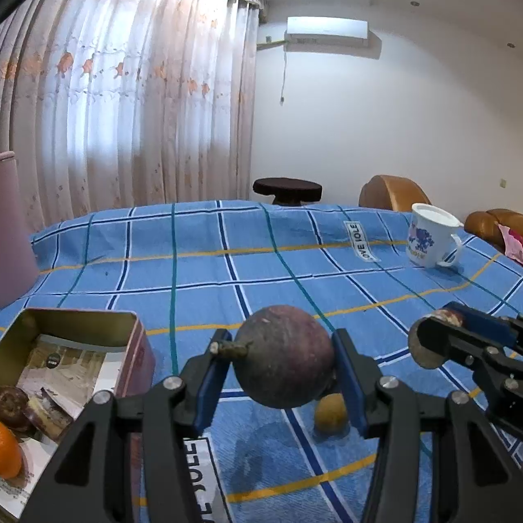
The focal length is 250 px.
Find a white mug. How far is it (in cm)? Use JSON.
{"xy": [432, 229], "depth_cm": 36.5}
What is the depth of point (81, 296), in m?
0.243
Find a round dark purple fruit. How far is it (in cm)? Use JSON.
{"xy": [287, 367], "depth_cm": 9.4}
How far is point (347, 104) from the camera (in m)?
1.995
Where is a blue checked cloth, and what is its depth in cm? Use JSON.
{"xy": [241, 256], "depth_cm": 36.6}
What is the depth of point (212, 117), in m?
1.655
